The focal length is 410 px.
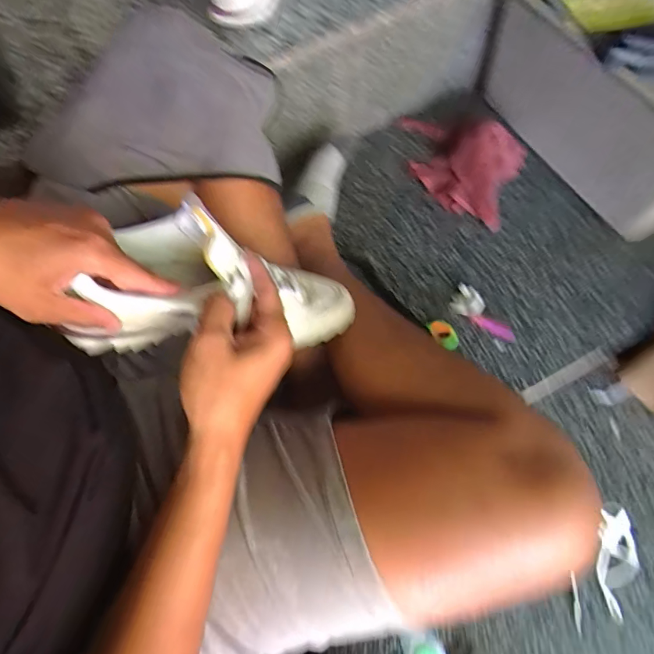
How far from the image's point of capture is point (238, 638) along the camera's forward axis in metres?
0.319

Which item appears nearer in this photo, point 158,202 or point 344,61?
point 158,202

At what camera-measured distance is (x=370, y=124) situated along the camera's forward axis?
69.0cm

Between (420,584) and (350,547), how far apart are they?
5.4 cm

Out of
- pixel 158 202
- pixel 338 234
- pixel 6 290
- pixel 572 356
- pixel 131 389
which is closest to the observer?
pixel 6 290

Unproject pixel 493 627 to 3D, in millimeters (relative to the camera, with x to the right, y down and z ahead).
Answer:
(224, 405, 552)

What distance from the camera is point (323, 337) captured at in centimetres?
42.8

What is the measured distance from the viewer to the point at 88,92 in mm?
408

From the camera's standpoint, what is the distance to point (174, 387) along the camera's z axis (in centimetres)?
41.2

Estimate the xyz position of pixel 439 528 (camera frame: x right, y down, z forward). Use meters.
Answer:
(0.079, 0.143, 0.290)

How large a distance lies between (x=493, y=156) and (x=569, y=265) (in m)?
0.200

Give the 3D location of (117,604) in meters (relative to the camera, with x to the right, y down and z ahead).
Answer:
(-0.131, 0.173, 0.255)

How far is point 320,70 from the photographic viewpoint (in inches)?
23.43

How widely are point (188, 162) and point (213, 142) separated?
0.039 meters

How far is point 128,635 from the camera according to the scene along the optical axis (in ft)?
0.812

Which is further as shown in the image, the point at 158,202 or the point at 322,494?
the point at 158,202

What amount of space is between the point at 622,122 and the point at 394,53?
0.340 metres

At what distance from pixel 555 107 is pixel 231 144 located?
50.1 cm

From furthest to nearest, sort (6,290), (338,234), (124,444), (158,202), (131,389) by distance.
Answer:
1. (338,234)
2. (158,202)
3. (131,389)
4. (124,444)
5. (6,290)

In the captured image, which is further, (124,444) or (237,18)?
(237,18)

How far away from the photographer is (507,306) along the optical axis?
1.865 ft

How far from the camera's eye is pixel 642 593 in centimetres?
55.4

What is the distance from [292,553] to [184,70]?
47.6 cm
